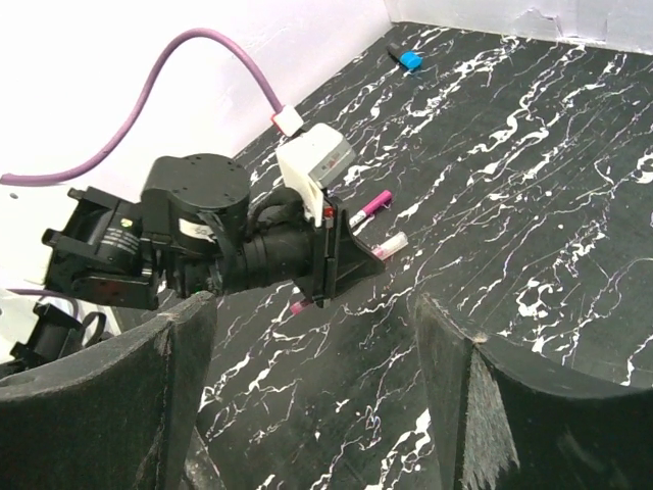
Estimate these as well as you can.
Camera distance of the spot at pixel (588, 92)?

54.7 cm

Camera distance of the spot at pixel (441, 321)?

11.4 cm

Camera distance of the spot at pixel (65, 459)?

6.7 cm

